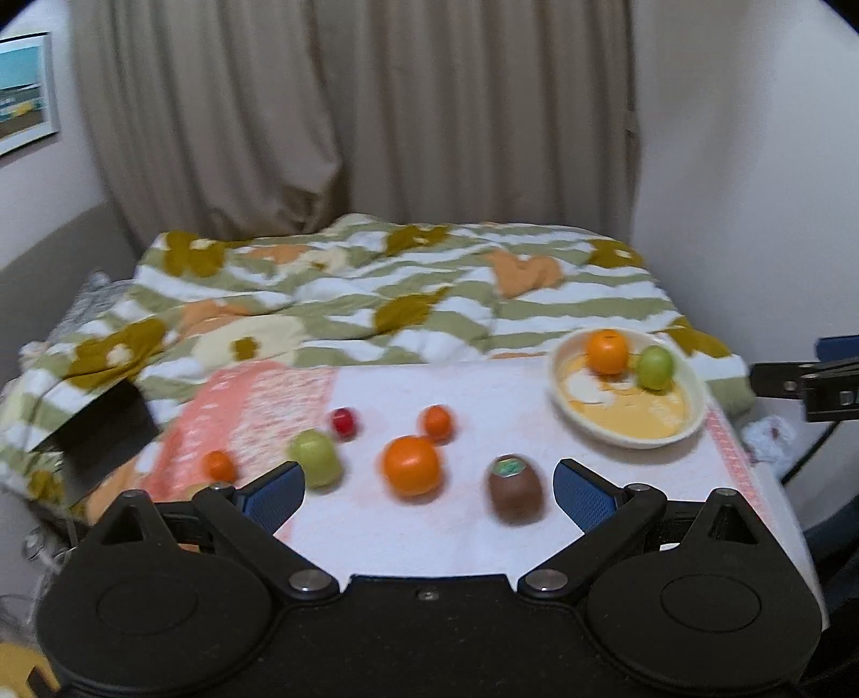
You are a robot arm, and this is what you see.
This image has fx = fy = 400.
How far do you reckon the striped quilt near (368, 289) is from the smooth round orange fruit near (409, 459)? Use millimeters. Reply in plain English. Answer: The distance is about 783 mm.
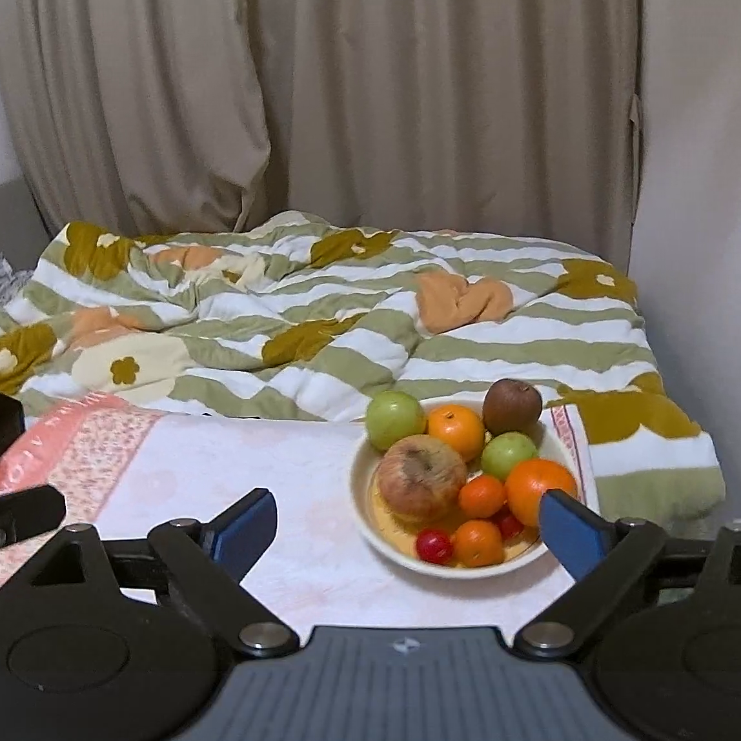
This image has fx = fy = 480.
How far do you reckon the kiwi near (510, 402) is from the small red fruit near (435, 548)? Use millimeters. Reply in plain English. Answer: The distance is about 146 mm.
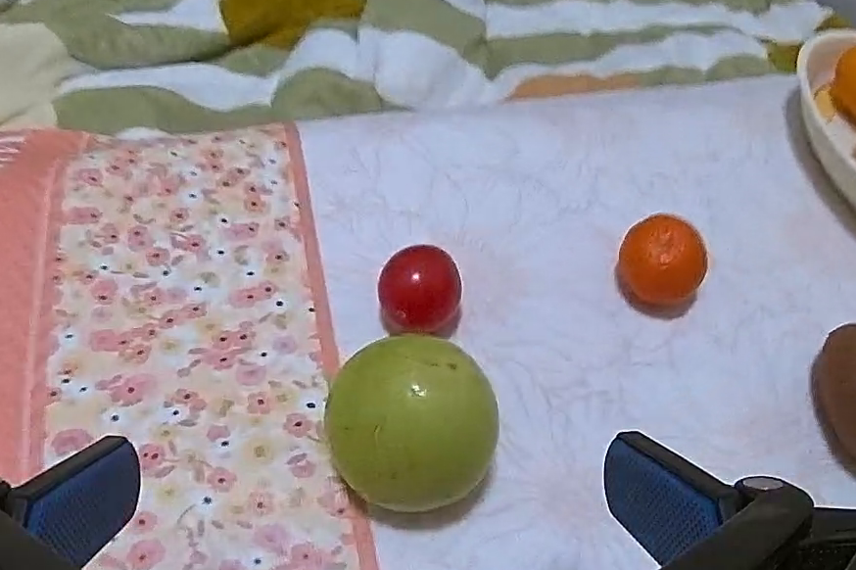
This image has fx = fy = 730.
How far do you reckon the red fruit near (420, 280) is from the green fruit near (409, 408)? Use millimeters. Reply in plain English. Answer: The distance is about 65 mm.
